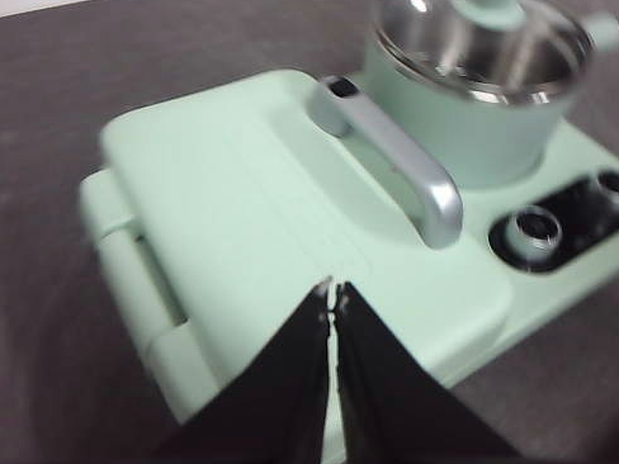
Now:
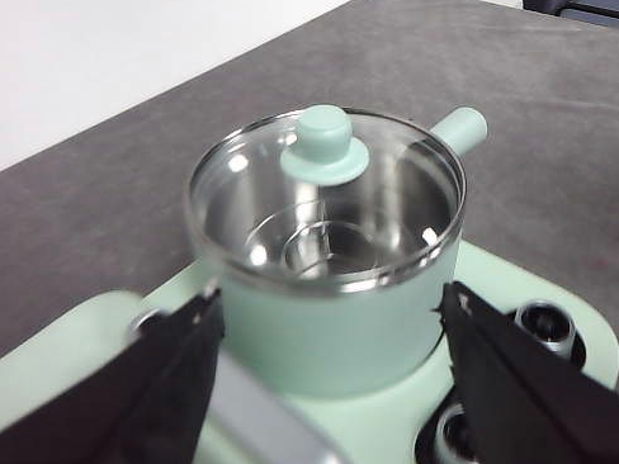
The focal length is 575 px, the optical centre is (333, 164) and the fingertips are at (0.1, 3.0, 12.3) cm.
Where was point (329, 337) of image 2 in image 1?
[451, 131]
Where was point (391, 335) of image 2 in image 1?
[496, 147]
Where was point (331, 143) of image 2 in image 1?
out of view
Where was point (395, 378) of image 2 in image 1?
[490, 184]
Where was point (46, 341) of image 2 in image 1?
[242, 88]
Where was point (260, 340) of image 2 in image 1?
[407, 123]
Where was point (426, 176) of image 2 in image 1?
[556, 53]
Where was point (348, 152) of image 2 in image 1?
[510, 9]
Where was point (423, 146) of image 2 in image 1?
[562, 31]
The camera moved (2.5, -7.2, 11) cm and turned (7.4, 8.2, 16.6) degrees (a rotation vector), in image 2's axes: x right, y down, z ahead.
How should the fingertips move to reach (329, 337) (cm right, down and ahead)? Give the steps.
In image 1: (451, 131)
Lens distortion: small
With the camera's turn undone = (451, 131) rotated by (-7.4, -8.2, -16.6) degrees = (365, 184)
Shift in y = 184 - 337 = -153 px
Pixels from centre = 184 - 164 = 20 px
Depth = (focal length * move down - pixels from centre * move ahead) / shift = (575 * (-7.2) - 20 * 11) / (-153) = (-4140 - 220) / (-153) = -4360 / (-153) = 28.5 cm
Right of the camera = (x - centre x) * depth / focal length = (329 - 333) * 28.5 / 575 = -0.2 cm
Down from the camera = (y - centre y) * depth / focal length = (337 - 164) * 28.5 / 575 = 8.6 cm
Offset = (right, down, depth) - fingertips = (-0.2, 8.6, 28.5) - (0.1, 3.0, 12.3) = (-0.3, 5.6, 16.2) cm
Between the fingers? no
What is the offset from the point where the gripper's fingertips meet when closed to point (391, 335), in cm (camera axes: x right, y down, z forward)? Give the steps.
In image 1: (496, 147)
Lens distortion: small
With the camera's turn undone = (496, 147) rotated by (-7.4, -8.2, -16.6) degrees = (410, 187)
Shift in y = 187 - 335 = -148 px
Pixels from centre = 187 - 164 = 23 px
Depth = (focal length * move down - pixels from centre * move ahead) / shift = (575 * (-7.2) - 23 * 11) / (-148) = (-4140 - 253) / (-148) = -4393 / (-148) = 29.7 cm
Right of the camera = (x - centre x) * depth / focal length = (391 - 333) * 29.7 / 575 = 3.0 cm
Down from the camera = (y - centre y) * depth / focal length = (335 - 164) * 29.7 / 575 = 8.8 cm
Offset = (right, down, depth) - fingertips = (3.0, 8.8, 29.7) - (0.1, 3.0, 12.3) = (2.9, 5.8, 17.4) cm
Between the fingers? no
